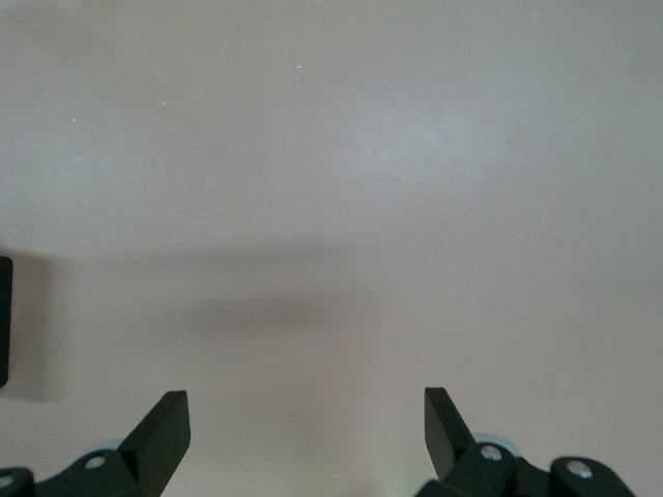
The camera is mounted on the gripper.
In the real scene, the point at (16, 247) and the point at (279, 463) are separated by 550mm, point to point.
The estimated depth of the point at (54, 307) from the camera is 644mm.
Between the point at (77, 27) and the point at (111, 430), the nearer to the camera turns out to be the point at (77, 27).
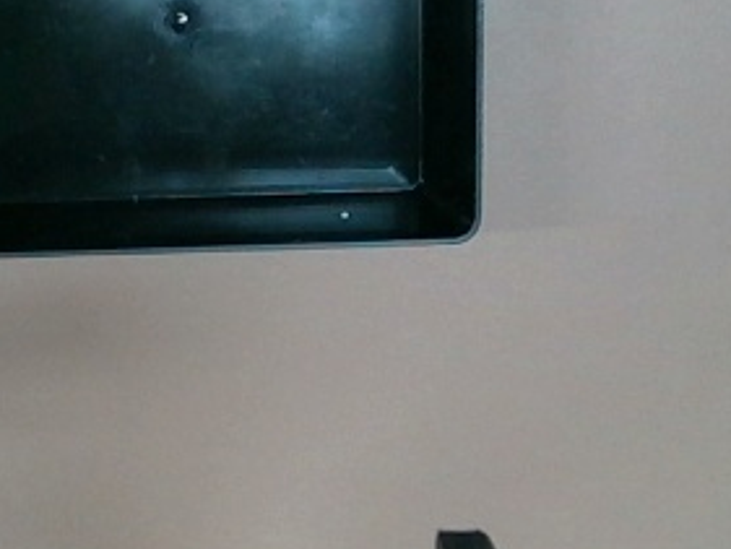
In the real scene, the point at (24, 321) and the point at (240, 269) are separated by 144mm, point to point.
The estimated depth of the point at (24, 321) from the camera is 631mm.
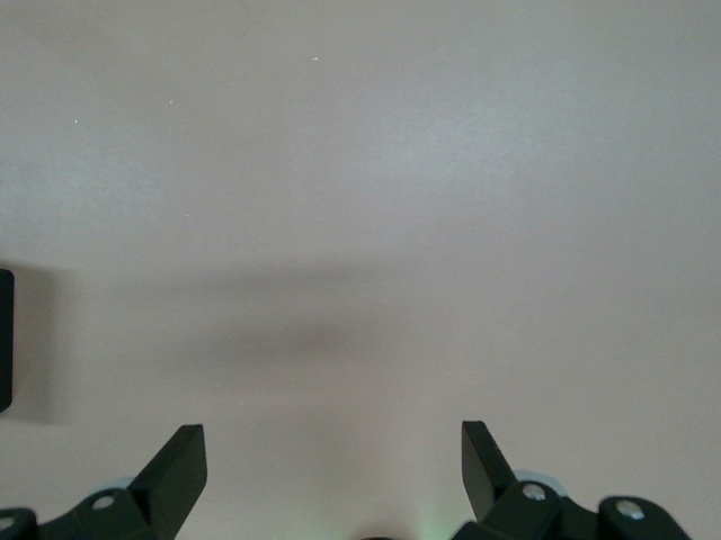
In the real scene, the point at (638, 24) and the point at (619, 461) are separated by 602mm, point to point.
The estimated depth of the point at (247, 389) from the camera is 656mm.
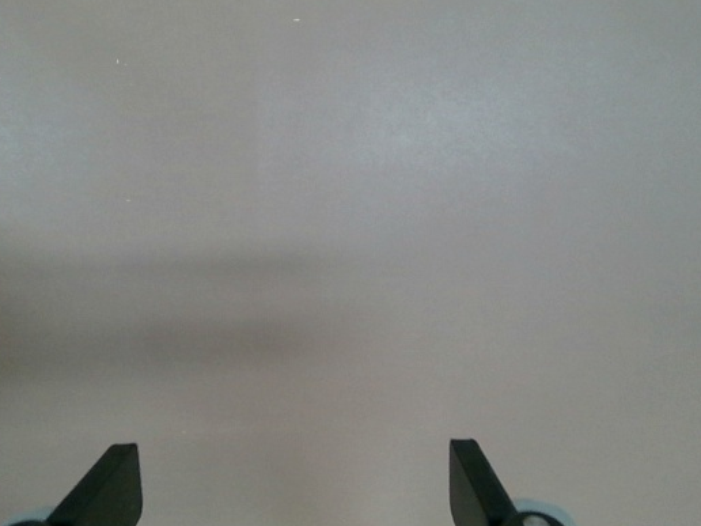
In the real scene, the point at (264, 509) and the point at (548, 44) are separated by 640mm, point to point.
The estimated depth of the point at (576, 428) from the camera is 641mm.
